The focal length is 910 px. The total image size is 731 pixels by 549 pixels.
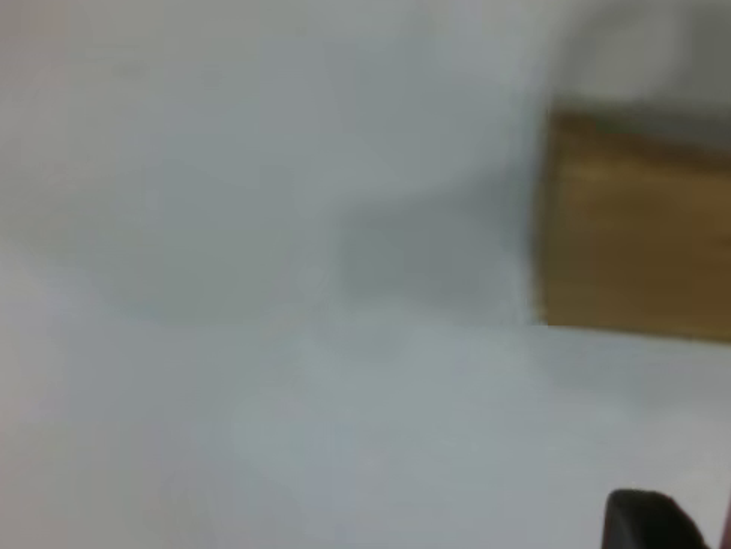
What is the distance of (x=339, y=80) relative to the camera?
19.1 cm

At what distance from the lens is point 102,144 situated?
204mm

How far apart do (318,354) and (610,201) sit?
0.09 metres

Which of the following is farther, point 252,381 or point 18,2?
point 252,381

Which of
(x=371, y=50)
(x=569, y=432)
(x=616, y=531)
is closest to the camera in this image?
(x=616, y=531)

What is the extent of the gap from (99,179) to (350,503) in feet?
0.34

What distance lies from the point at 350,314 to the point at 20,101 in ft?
0.29

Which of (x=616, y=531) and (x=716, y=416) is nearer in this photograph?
(x=616, y=531)

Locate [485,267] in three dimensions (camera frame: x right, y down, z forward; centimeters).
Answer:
(2.7, -0.2, 20.6)

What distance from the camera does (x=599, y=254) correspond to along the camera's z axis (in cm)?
16.7

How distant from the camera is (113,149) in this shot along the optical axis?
0.20 meters

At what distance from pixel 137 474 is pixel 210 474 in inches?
0.80

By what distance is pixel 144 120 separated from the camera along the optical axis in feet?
0.66

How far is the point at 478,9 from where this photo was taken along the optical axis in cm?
18.2

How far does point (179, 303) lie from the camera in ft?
0.72

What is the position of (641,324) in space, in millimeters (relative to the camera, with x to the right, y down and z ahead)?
(51, 9, 171)

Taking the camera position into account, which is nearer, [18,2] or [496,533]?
[18,2]

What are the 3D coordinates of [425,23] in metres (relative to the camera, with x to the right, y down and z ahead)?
(0.012, -0.050, 0.184)

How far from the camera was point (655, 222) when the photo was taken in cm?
16.2

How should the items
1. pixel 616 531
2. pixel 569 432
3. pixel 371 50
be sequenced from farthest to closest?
pixel 569 432, pixel 371 50, pixel 616 531

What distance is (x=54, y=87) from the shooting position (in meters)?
0.20

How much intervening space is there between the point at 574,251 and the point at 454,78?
46mm

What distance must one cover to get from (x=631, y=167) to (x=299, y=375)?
3.91 inches
